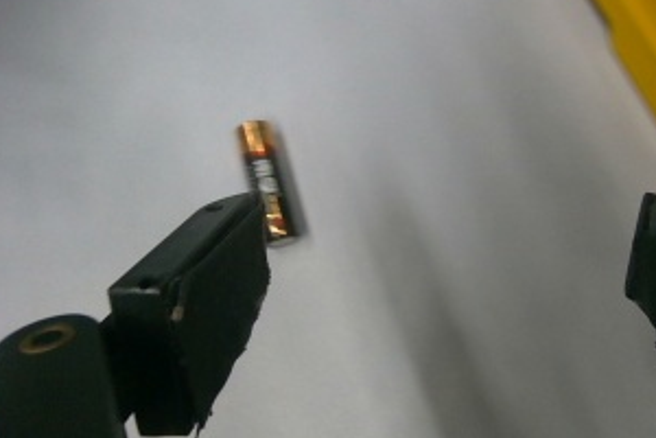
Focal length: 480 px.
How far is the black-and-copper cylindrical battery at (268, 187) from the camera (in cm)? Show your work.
True span ≈ 5.1 cm
Opposite edges: (251, 120), (283, 243)
Apparent span = √((283 − 251)² + (243 − 120)²) = 127 px
Depth = focal length × true span ÷ apparent span = 480 × 5.1 ÷ 127 = 19.3 cm
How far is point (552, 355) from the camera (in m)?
0.178
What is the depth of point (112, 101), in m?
0.203
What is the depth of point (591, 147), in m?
0.201
